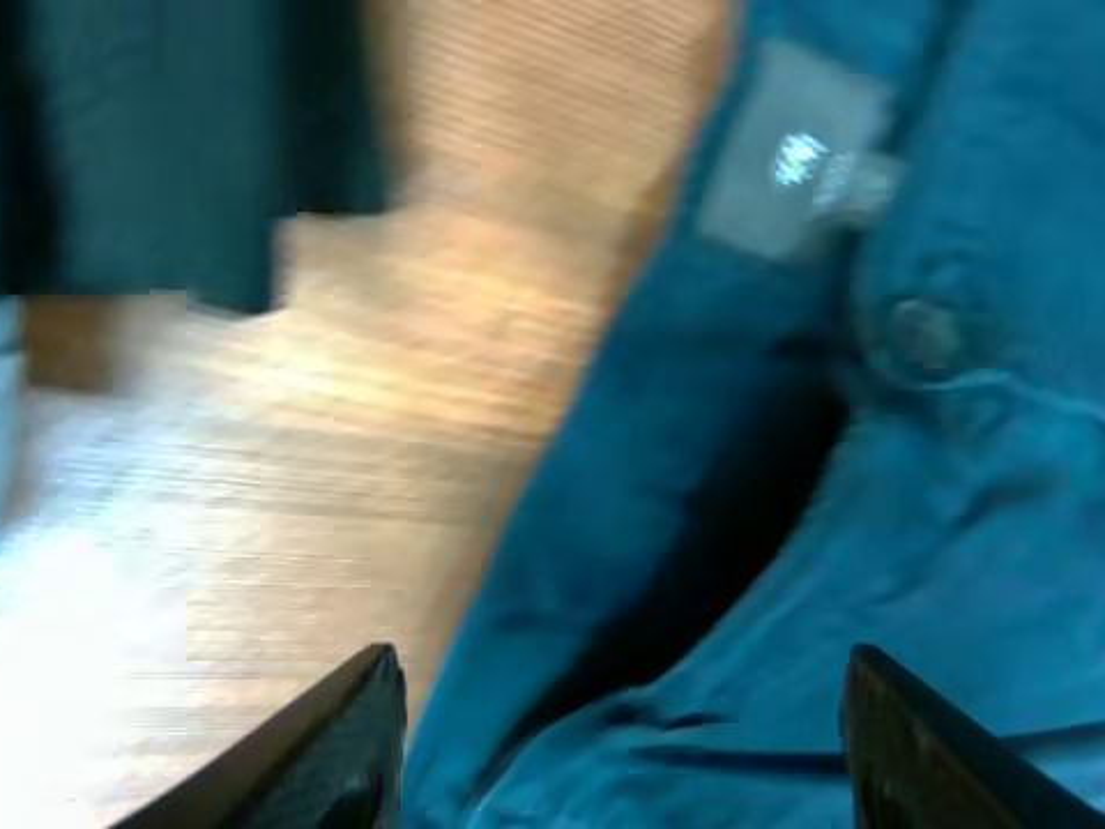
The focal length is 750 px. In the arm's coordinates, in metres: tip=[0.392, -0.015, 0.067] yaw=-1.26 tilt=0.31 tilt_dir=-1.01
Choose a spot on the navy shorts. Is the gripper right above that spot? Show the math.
Navy shorts: at (1090, 438)
Where the gripper would land: (517, 439)
Offset right in the picture ≈ 0.161 m
Offset up in the picture ≈ -0.015 m
Picture right, in the arm's axes = (cos(yaw), sin(yaw)) = (cos(-1.26), sin(-1.26)) = (0.306, -0.952)
Picture up, in the arm's axes = (-sin(yaw), cos(yaw)) = (0.952, 0.306)
Move = offset right × picture right + offset up × picture up = 0.161 × (0.306, -0.952) + (-0.015) × (0.952, 0.306) = (0.035, -0.158) m
Target = tip + move = (0.392, -0.015) + (0.035, -0.158) = (0.427, -0.173) m
Length of the move = √(0.035² + (-0.158)²) = 0.162 m
Lined up (within 0.02 m)? 0.162 ≥ 0.02, so no
